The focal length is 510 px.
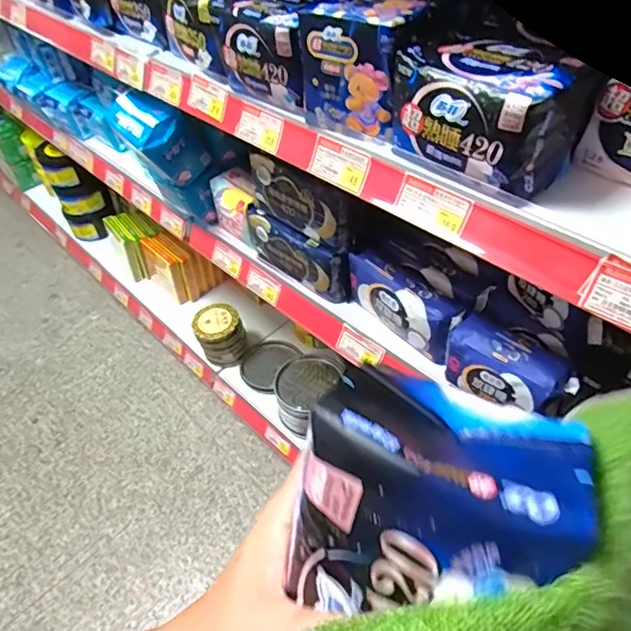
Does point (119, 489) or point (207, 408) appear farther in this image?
point (207, 408)

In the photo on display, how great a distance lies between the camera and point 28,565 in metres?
0.986

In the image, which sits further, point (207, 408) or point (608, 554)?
point (207, 408)

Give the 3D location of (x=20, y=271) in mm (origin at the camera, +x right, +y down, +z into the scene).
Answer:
(-939, -141, 1628)

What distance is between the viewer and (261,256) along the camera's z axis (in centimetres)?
79.2

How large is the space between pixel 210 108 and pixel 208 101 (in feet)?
0.057

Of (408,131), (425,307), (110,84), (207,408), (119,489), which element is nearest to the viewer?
(408,131)

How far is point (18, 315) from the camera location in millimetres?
1495

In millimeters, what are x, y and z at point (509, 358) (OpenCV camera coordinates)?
(205, 45, 542)

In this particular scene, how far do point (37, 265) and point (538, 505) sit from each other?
1.773 meters

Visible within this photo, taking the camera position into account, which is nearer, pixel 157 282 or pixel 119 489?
pixel 119 489

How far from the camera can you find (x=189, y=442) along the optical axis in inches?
45.91

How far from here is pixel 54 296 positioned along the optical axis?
5.013ft

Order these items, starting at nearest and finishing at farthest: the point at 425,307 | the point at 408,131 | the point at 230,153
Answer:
the point at 408,131 → the point at 425,307 → the point at 230,153

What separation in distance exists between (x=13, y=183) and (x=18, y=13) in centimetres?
96.9

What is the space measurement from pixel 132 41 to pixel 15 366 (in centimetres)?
92.0

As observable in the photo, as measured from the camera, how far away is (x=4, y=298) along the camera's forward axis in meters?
1.567

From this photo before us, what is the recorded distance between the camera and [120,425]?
1.190 m

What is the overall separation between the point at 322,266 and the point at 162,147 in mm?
300

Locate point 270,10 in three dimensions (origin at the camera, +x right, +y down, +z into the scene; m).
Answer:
(-0.045, -0.307, 0.516)

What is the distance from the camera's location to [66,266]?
155.5cm

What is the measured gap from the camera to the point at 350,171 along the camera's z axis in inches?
20.15

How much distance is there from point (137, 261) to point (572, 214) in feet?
3.736
